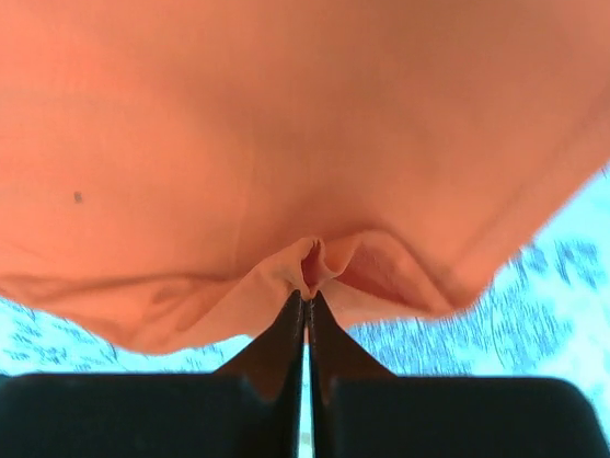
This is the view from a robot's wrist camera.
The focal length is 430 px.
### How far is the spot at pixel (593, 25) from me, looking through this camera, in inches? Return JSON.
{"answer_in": 4.5}

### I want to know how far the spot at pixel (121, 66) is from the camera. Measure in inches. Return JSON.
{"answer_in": 5.5}

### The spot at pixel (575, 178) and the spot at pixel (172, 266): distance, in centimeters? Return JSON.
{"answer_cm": 16.3}

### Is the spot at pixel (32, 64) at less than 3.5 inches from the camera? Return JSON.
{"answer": false}

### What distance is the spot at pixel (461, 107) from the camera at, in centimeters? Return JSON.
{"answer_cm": 13.3}

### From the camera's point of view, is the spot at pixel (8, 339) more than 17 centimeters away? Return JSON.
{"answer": true}

